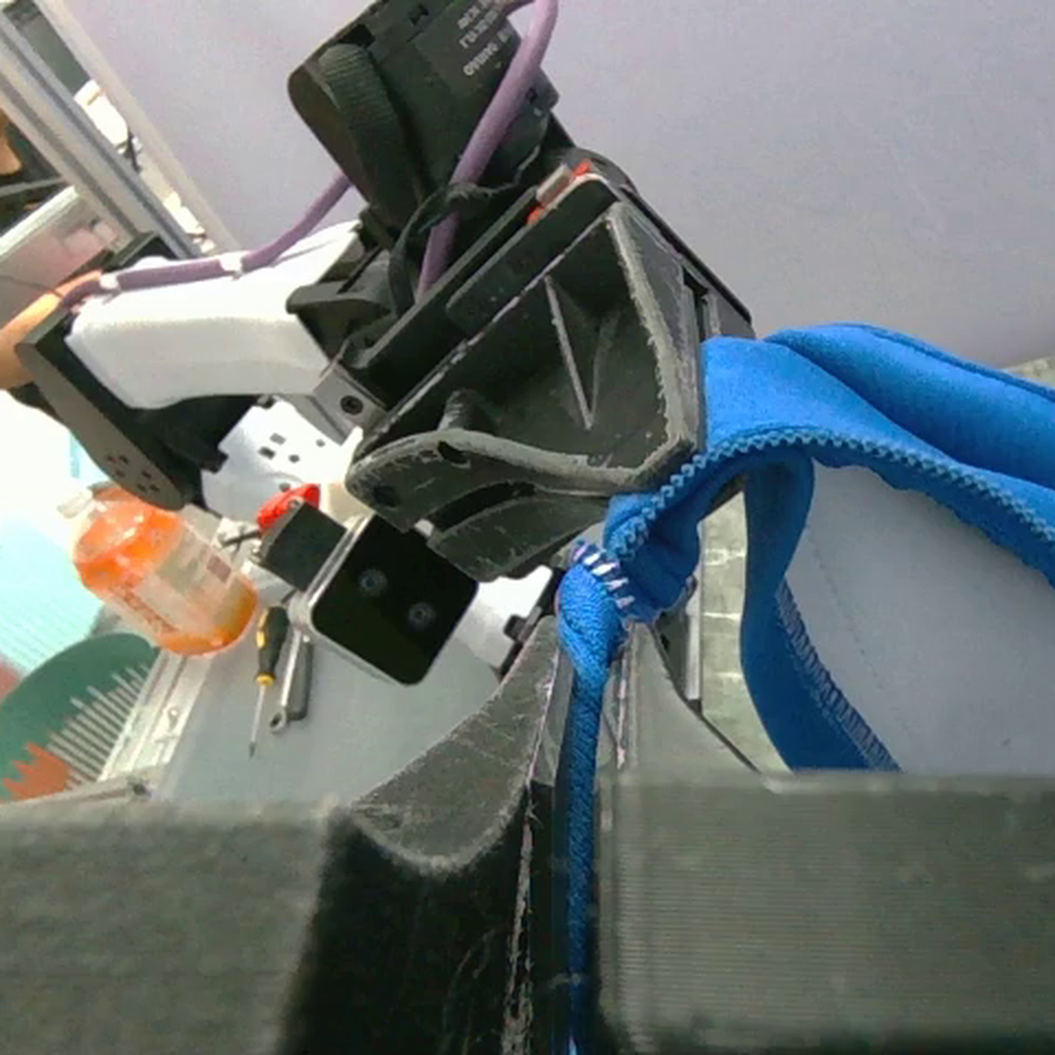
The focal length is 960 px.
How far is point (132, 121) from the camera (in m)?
0.674
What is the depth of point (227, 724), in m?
0.838
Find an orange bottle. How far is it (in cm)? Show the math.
Pixel: (157, 572)
Edges: (120, 612), (189, 526)
Size in pixels = √((189 - 120)² + (612 - 526)²) = 110 px
Physical size ≈ 9.5 cm
Distance from the camera = focal length × physical size / size in pixels = 960 × 9.5 / 110 = 82.9 cm
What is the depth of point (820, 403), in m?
0.184
